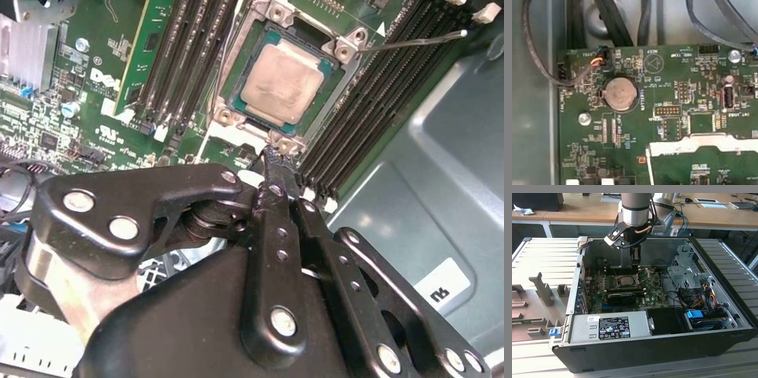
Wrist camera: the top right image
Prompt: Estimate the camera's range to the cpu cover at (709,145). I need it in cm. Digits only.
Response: 23.0

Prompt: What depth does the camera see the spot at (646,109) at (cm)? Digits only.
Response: 23.6

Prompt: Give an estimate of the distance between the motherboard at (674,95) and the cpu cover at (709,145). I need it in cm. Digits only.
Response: 3.8

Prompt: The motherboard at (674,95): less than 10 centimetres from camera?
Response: No

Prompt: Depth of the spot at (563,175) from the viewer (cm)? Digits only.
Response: 24.0

